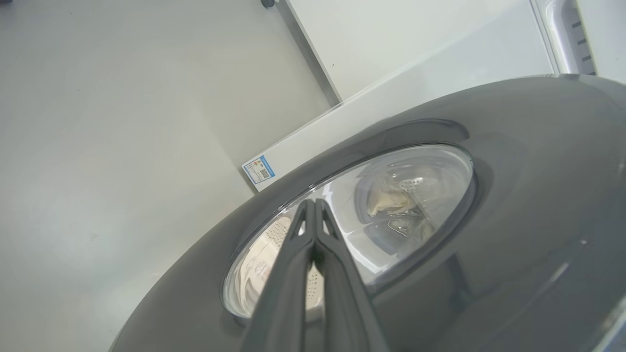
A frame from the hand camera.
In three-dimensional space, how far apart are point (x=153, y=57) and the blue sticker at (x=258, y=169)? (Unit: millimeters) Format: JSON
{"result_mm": 447}

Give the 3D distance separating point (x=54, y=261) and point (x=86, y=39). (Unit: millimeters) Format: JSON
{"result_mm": 527}

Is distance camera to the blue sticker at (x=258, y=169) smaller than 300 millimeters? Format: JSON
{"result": false}

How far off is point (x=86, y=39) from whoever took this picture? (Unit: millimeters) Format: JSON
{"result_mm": 569}

